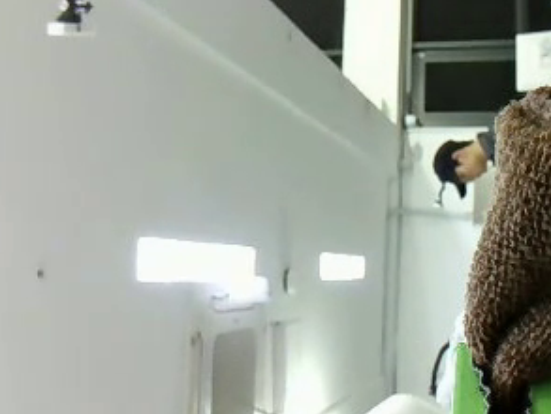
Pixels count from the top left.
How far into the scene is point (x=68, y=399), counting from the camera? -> Approx. 2287 mm
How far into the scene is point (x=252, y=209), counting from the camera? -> Approx. 3651 mm
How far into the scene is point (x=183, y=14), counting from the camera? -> Approx. 2988 mm
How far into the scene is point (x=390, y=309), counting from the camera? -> Approx. 6041 mm
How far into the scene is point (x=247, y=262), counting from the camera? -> Approx. 3569 mm
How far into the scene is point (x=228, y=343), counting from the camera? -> Approx. 3358 mm
